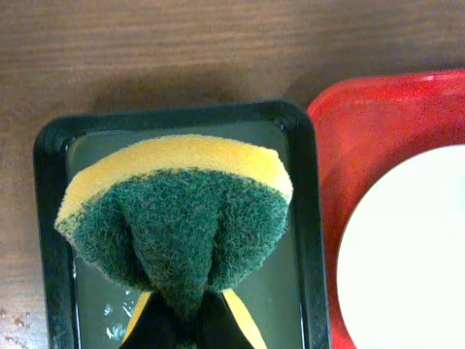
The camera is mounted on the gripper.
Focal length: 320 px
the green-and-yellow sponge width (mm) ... 47
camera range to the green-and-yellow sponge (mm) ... 68
